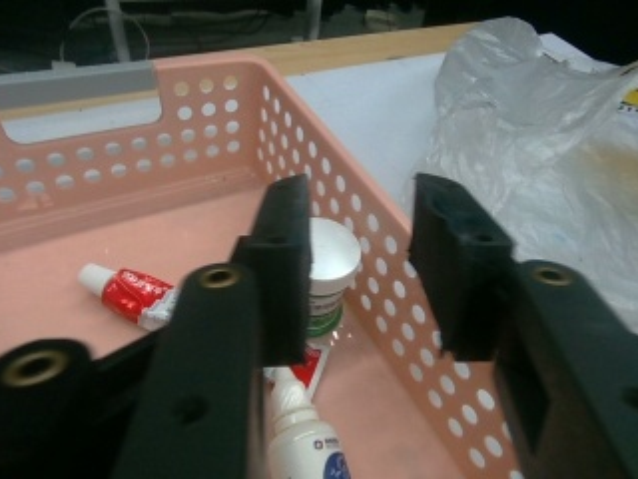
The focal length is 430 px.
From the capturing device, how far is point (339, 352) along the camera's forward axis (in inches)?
9.17

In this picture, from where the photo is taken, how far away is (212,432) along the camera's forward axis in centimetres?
4.7

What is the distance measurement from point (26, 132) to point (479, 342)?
284 millimetres

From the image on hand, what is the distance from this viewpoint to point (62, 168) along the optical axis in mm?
253

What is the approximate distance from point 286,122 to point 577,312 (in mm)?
216

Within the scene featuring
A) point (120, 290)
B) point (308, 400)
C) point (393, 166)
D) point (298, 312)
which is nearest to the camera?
point (298, 312)

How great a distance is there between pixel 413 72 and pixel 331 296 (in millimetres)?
335

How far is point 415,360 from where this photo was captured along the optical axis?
20.7 centimetres

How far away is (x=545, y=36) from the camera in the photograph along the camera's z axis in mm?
563

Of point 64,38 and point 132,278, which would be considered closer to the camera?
point 132,278

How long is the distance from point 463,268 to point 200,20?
1.950 m

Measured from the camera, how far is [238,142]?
29.9 cm

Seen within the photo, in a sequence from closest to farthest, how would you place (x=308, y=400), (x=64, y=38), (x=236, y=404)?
(x=236, y=404) < (x=308, y=400) < (x=64, y=38)

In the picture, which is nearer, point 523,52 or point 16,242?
point 16,242

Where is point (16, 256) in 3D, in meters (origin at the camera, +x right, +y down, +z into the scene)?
(-0.168, 0.009, 0.246)

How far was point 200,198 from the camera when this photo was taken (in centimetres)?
29.4

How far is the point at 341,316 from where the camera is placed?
24.6 centimetres

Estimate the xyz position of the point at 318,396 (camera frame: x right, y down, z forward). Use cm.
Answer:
(0.0, 7.8, 21.6)

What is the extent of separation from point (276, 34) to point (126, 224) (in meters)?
1.672

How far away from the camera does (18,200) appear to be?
253 millimetres

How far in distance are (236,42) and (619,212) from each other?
1.622 metres

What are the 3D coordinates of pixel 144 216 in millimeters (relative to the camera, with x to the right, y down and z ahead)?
(-110, -14, 277)

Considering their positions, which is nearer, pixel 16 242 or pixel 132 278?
pixel 132 278
